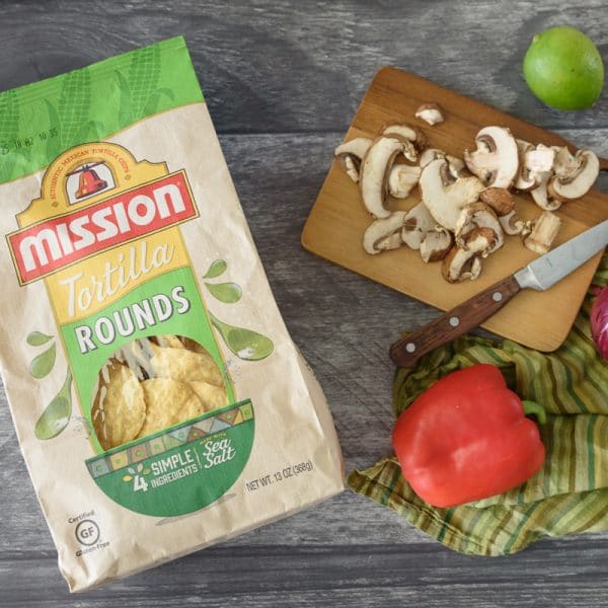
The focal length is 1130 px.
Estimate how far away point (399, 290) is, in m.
0.768
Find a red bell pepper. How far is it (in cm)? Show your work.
Location: (467, 439)
Opposite edges: (400, 463), (542, 410)
Apparent size = sqrt((542 - 400)**2 + (463 - 410)**2) = 152 px
Real size ~ 9.7 cm
Distance from the camera = focal length * real size / apparent size = 1130 * 9.7 / 152 = 72.1 cm
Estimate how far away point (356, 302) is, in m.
0.776
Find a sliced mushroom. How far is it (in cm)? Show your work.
Location: (378, 173)
Opposite edges: (371, 213), (385, 137)
Apparent size = sqrt((385 - 371)**2 + (213 - 137)**2) = 77 px
Real size ~ 5.2 cm
Distance from the camera = focal length * real size / apparent size = 1130 * 5.2 / 77 = 76.3 cm
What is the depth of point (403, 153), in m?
0.766
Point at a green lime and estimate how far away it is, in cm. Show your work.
Location: (564, 69)
Opposite edges: (537, 33), (592, 104)
Apparent size = sqrt((592 - 537)**2 + (104 - 33)**2) = 90 px
Real size ~ 5.8 cm
Distance from the camera = focal length * real size / apparent size = 1130 * 5.8 / 90 = 72.8 cm
